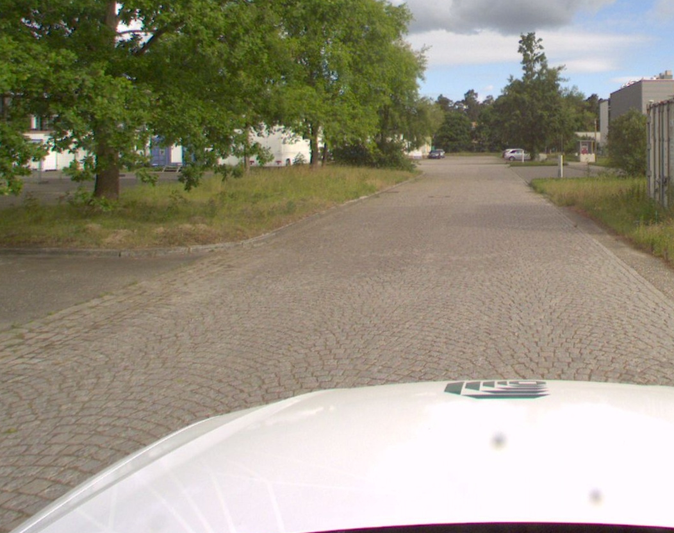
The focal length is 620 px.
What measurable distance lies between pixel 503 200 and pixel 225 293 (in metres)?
11.9

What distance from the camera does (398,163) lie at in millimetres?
36979

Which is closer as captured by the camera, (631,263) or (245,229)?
(631,263)

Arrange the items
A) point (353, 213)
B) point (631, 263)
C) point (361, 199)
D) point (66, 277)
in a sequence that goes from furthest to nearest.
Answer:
point (361, 199), point (353, 213), point (66, 277), point (631, 263)

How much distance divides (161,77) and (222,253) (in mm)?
3159

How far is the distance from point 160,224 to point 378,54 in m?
19.1

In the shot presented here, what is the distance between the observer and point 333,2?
35.4 feet

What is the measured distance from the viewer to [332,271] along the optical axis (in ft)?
27.2

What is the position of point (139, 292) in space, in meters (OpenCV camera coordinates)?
(-2.05, 0.22, 7.74)

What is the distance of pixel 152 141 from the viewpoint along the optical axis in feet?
34.1

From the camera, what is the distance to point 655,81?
58220 millimetres

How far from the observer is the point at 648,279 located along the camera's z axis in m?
6.49

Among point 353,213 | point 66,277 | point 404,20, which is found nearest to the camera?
point 66,277

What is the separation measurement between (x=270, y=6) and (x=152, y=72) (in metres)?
3.24

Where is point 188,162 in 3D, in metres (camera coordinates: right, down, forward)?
(-2.75, -2.06, 13.04)

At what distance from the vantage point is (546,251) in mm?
8716

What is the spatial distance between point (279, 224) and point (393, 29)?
18.0m

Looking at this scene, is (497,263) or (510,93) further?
(510,93)

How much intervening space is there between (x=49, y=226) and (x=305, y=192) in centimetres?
694

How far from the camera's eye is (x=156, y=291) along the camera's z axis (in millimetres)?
7875

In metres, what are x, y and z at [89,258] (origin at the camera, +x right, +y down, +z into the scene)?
(-3.40, -0.21, 10.25)

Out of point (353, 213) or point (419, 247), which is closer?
point (419, 247)

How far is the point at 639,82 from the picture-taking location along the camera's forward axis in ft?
197
